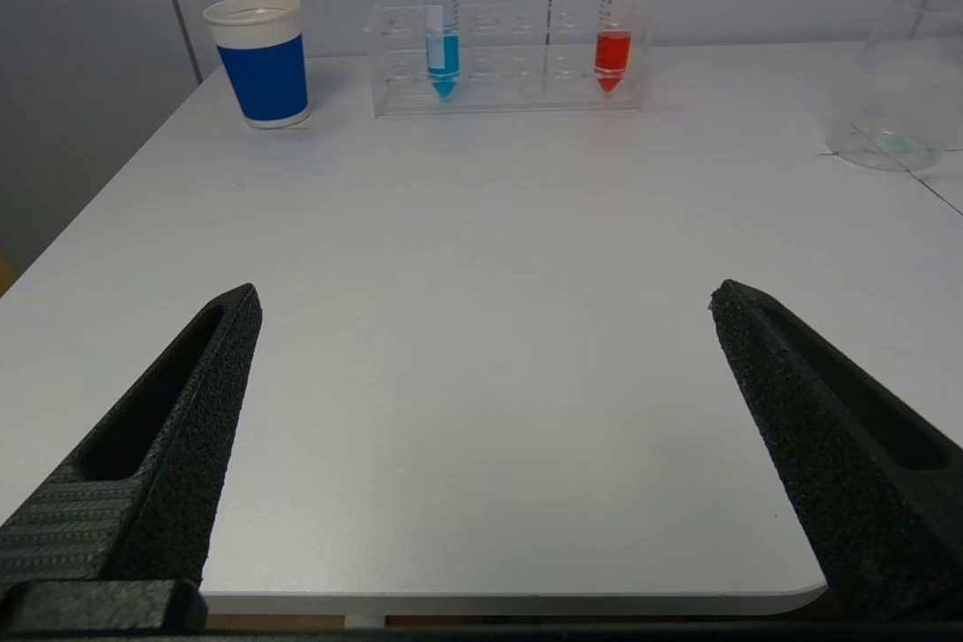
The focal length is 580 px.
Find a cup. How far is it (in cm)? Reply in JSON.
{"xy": [265, 62], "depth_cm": 46.9}
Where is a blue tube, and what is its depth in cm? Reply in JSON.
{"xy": [443, 49], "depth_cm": 49.2}
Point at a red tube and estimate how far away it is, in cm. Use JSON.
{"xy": [613, 53], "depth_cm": 48.3}
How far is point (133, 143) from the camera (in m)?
0.802
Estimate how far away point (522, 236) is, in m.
0.373
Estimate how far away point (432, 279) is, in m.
0.344
